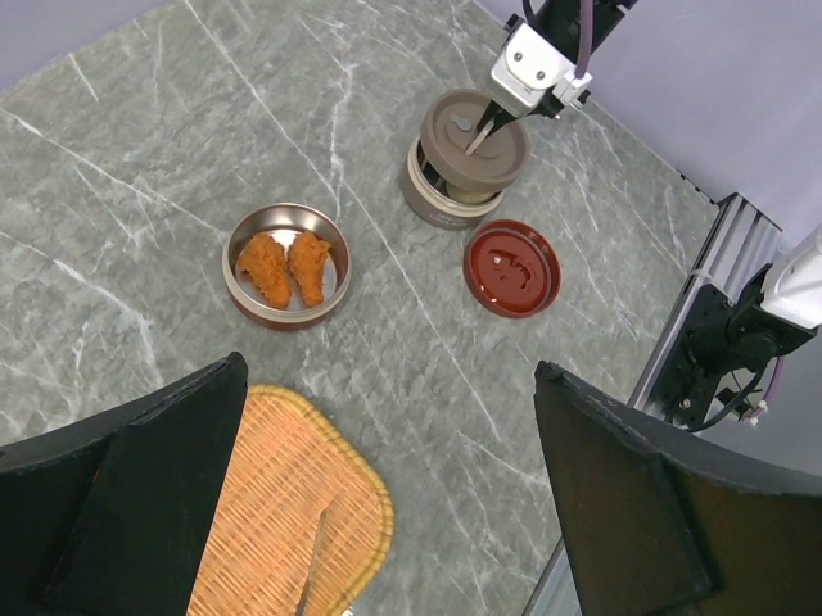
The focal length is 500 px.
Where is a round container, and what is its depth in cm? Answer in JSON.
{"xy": [280, 221], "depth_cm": 48.1}
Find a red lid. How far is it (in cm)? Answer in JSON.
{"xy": [511, 263], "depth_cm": 58.2}
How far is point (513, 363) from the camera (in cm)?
54.7
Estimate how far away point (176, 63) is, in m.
0.55
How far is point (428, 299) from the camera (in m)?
0.54
